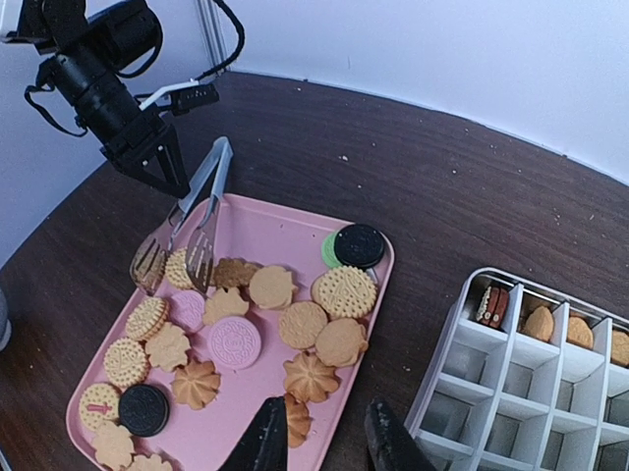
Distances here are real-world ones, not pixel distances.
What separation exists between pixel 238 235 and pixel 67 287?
0.733ft

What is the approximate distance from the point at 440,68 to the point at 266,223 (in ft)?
1.185

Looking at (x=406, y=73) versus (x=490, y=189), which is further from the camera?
(x=406, y=73)

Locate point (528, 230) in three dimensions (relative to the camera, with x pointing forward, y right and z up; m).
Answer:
(0.321, 0.232, 0.003)

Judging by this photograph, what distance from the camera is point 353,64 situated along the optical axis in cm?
52.5

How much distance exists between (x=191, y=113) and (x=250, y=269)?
367mm

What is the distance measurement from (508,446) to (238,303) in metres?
0.249

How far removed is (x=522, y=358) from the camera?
0.690 feet

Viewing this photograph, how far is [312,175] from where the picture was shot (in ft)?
1.294

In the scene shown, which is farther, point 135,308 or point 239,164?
point 239,164

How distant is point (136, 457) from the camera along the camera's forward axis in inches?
7.52

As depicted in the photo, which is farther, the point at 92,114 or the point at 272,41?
the point at 272,41

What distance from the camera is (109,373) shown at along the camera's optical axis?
237mm

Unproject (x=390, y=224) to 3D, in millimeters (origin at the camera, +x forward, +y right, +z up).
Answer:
(340, 73, 9)

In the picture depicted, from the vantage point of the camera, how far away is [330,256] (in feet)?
1.010

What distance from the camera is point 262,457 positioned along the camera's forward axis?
0.206 feet

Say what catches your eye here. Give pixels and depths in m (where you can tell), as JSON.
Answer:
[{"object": "white compartment box", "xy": [511, 392]}, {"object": "flower cookie", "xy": [303, 422], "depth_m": 0.215}, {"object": "pink tray", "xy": [265, 235], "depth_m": 0.337}]

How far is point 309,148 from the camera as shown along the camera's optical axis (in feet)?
1.408
